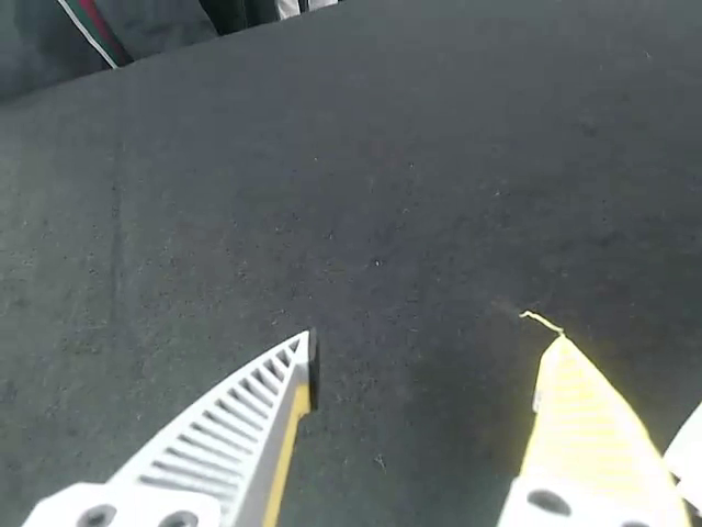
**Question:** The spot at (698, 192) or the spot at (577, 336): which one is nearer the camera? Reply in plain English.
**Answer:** That's the spot at (577, 336).

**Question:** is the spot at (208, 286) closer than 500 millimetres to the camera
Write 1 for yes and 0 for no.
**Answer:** 1

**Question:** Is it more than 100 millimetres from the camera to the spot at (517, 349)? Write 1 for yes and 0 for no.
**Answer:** 1

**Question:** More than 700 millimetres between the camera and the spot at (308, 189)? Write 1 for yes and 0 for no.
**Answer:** 0

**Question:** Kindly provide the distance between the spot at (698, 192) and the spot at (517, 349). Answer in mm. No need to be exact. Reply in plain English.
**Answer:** 135 millimetres or so.

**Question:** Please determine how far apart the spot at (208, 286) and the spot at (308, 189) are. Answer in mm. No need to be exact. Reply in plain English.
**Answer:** ~83 millimetres

